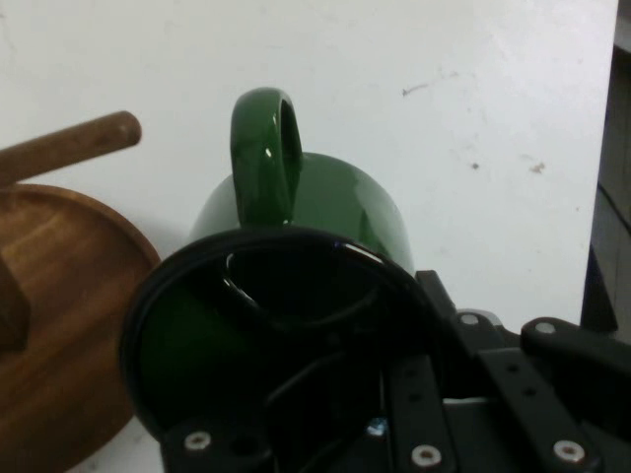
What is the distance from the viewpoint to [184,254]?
0.14m

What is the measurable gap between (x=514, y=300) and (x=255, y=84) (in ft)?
0.69

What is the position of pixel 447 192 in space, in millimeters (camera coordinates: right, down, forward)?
(85, -28, 385)

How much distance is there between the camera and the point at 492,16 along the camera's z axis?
19.00 inches

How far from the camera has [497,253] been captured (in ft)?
1.21

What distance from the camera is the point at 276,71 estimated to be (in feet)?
1.31

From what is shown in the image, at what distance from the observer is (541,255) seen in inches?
14.86

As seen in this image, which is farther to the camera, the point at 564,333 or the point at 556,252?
the point at 556,252

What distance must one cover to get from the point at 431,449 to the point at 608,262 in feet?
3.92

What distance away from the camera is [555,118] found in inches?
17.48

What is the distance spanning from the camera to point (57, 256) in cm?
28.4

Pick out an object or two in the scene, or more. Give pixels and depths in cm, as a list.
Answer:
- mug tree [49, 325]: 26.9 cm

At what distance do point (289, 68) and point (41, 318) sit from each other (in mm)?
226

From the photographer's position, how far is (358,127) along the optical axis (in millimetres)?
393

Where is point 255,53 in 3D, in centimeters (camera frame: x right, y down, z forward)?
(-4.0, -12.2, 40.1)

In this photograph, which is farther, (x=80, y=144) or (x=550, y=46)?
(x=550, y=46)

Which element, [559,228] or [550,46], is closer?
[559,228]

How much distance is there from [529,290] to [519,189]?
75mm
